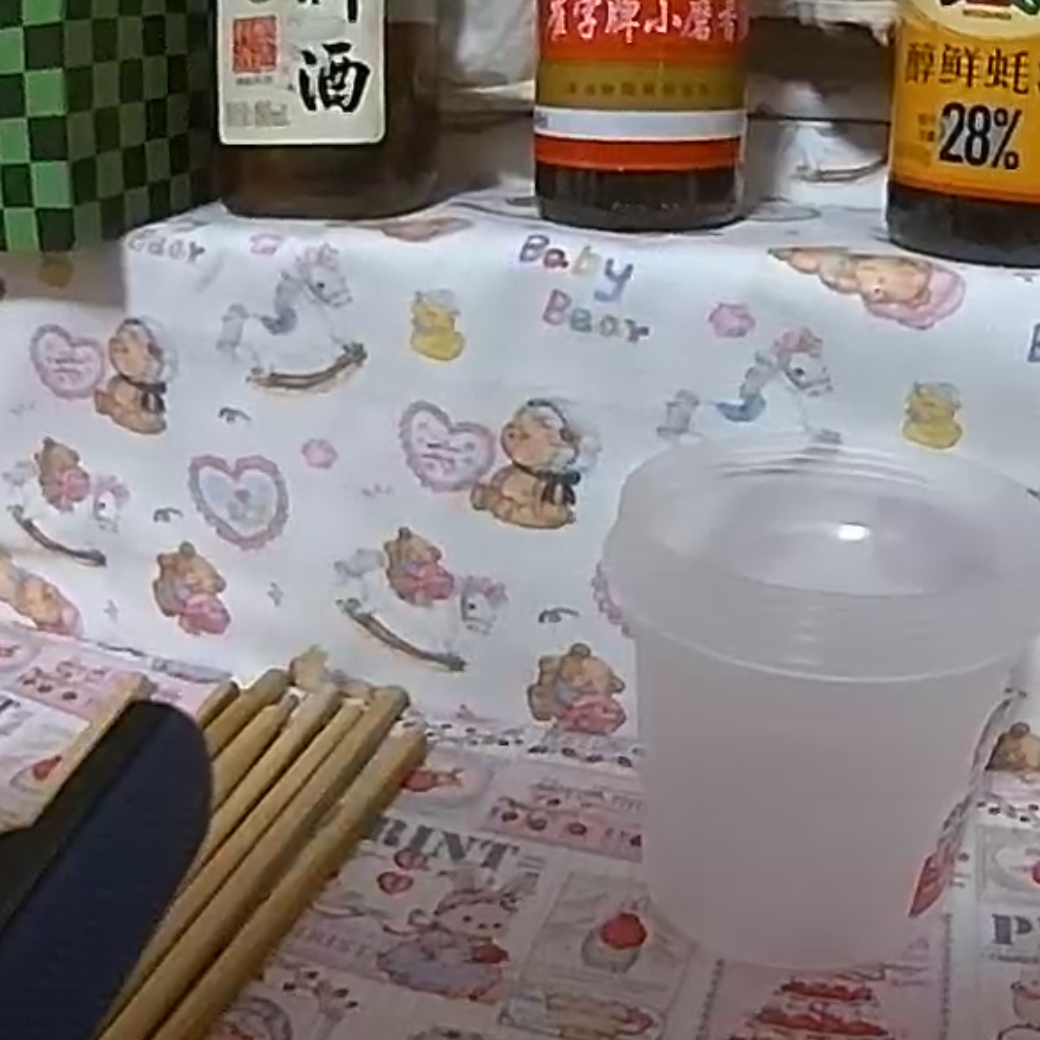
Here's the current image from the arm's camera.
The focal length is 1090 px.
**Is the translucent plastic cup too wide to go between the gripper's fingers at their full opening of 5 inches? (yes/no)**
No.

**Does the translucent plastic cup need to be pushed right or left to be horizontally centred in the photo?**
Left.

